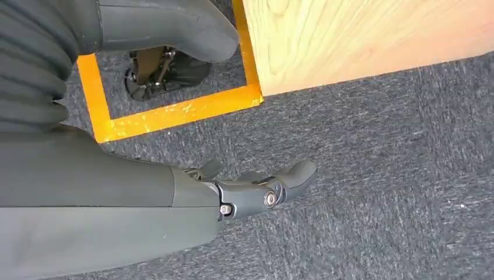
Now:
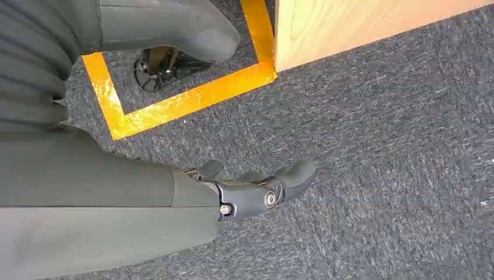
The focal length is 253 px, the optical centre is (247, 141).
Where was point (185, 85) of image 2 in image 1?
[173, 98]
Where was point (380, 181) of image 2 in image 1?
[352, 214]
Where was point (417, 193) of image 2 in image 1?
[387, 229]
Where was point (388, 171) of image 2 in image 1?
[361, 204]
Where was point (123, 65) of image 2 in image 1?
[115, 71]
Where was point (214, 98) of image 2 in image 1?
[200, 114]
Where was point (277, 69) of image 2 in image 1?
[264, 94]
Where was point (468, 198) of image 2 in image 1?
[435, 239]
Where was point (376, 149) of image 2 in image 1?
[351, 182]
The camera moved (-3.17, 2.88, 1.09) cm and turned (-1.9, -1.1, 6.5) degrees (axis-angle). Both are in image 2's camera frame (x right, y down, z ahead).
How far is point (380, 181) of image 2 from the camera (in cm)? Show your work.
Match in image 1: (352, 214)
Lens distortion: small
With the camera's turn undone = (352, 214) rotated by (1.9, 1.1, -6.5) degrees = (364, 193)
Parallax in x = 364 - 380 = -16 px
Pixels from centre = 364 - 247 = 117 px
Depth = (focal length * move right - pixels from centre * move ahead) / parallax = (253 * (-3.17) - 117 * 1.09) / (-16) = (-802.01 - 127.53) / (-16) = -929.54 / (-16) = 58.1 cm
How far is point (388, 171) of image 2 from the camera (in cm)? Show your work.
Match in image 1: (361, 204)
Lens distortion: small
With the camera's turn undone = (361, 204) rotated by (1.9, 1.1, -6.5) degrees = (372, 182)
Parallax in x = 372 - 388 = -16 px
Pixels from centre = 372 - 247 = 125 px
Depth = (focal length * move right - pixels from centre * move ahead) / parallax = (253 * (-3.17) - 125 * 1.09) / (-16) = (-802.01 - 136.25) / (-16) = -938.26 / (-16) = 58.6 cm
